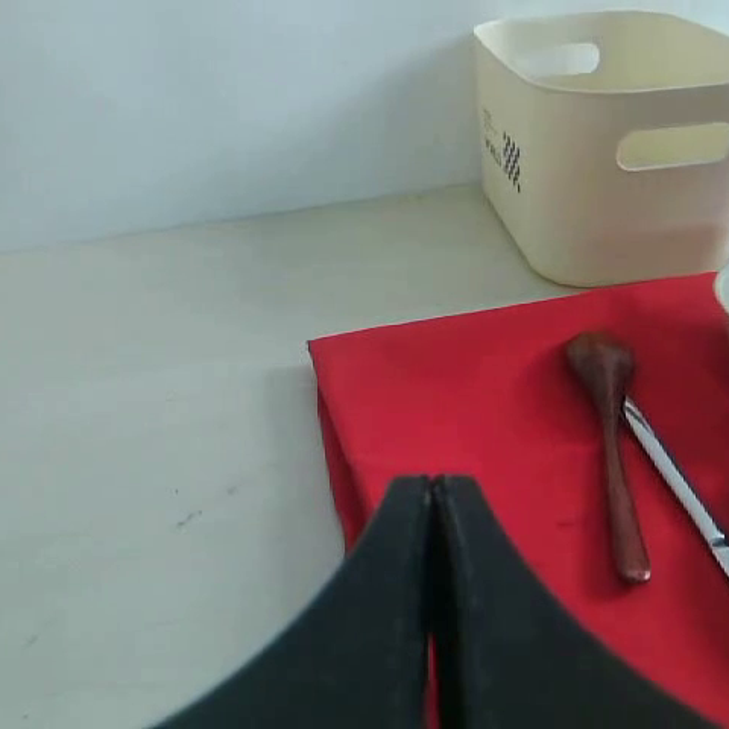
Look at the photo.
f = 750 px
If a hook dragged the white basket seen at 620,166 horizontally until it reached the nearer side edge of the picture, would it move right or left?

right

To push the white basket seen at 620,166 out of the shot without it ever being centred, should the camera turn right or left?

left

